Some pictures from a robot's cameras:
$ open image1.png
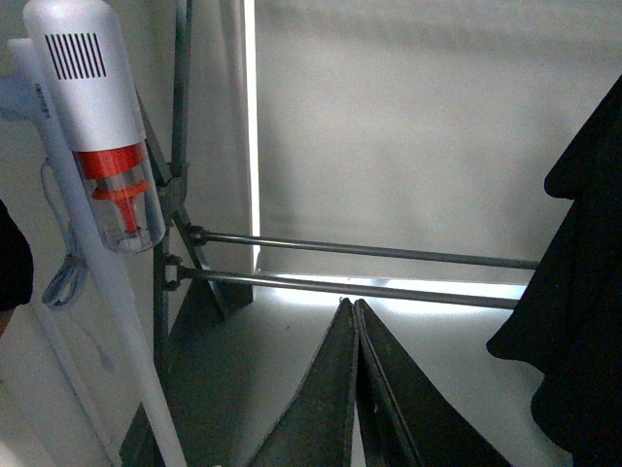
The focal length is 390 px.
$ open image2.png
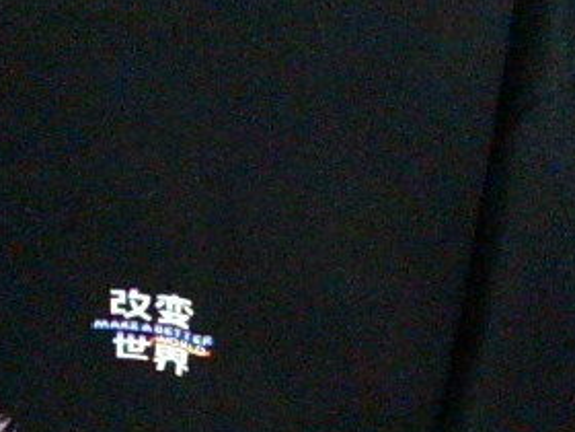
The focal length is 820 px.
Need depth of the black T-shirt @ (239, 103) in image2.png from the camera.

0.274 m

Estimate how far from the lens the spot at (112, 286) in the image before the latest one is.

0.612 m

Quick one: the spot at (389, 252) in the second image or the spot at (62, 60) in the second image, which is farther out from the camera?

the spot at (389, 252) in the second image

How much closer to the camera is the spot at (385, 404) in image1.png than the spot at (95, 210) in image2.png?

0.222 m

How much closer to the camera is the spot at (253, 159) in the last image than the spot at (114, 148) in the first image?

0.215 m

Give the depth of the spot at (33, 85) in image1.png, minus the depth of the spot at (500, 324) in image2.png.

0.144 m

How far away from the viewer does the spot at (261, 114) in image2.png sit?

0.277 m

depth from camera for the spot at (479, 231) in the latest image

0.301 m

